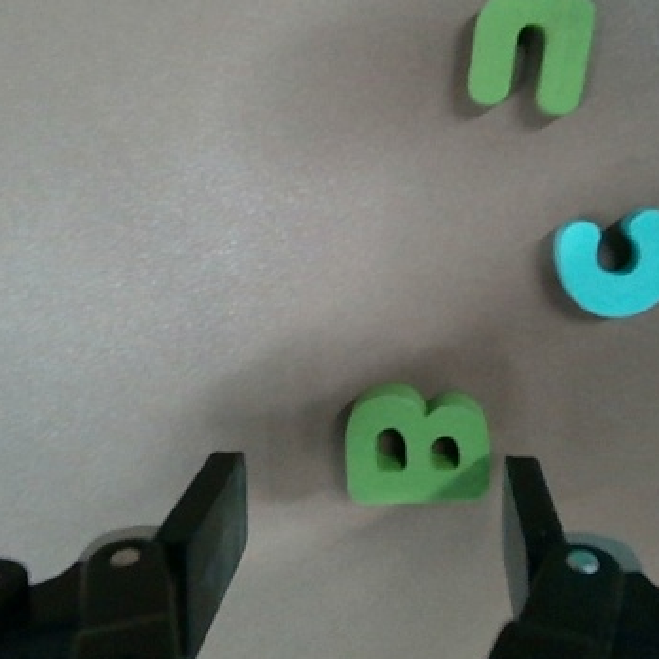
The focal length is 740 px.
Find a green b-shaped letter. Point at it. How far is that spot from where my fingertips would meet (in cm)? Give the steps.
Where the fingertips would meet: at (372, 512), depth ≈ 16.4 cm
Green b-shaped letter: at (415, 453), depth ≈ 16.0 cm
Ahead = object depth - fingertip depth = 16.0 - 16.4 = -0.4 cm
Right of the fingertips ≈ 1.0 cm
Down from the fingertips ≈ -1.5 cm
Straight-line distance = √(ahead² + right² + down²) = √((-0.4)² + 1.0² + (-1.5)²) = 1.8 cm
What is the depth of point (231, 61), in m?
0.157
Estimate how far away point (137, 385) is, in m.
0.166
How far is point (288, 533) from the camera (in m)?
0.170
